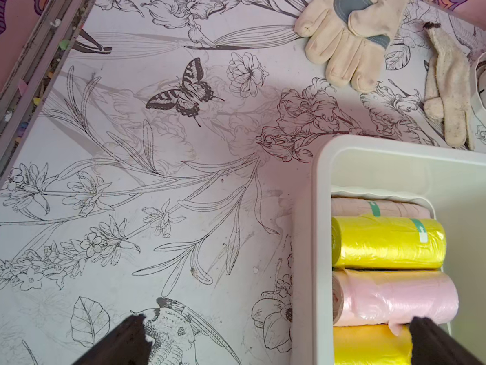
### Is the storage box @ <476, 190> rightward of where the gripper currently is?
yes

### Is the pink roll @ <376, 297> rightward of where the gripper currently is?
yes

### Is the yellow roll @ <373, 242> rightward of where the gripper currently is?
yes

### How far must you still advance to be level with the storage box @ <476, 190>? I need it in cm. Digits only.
18.4

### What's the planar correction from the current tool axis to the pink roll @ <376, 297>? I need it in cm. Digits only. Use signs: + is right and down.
[8.4, 10.8]

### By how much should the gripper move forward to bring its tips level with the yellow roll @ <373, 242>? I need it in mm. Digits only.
146

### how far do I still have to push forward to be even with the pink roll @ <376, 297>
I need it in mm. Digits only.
108

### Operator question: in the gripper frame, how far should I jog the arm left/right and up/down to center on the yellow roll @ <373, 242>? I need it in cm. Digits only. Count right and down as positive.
[8.9, 8.3]

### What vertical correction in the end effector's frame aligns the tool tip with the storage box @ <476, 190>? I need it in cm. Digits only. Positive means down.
5.0

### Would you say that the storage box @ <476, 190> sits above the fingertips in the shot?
yes

